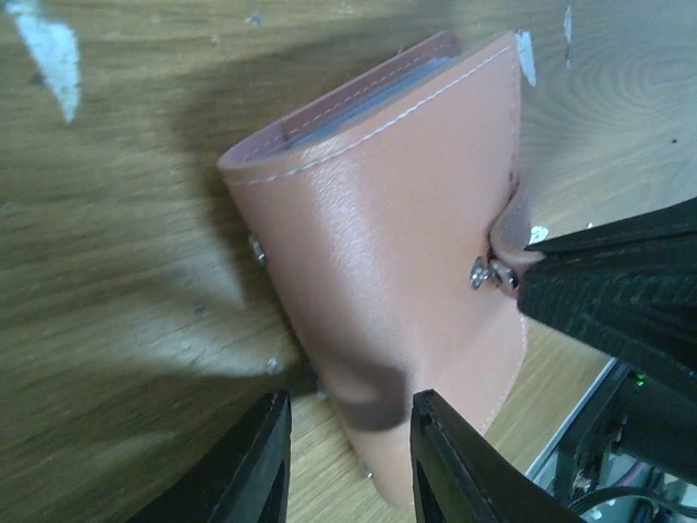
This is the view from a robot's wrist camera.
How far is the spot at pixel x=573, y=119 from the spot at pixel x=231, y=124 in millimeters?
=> 158
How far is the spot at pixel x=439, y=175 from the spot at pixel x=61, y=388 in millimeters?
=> 76
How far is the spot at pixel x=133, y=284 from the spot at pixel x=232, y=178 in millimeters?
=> 24
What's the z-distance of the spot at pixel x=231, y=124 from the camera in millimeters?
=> 75
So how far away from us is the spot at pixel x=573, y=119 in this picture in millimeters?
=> 178
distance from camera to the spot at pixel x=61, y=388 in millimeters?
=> 65
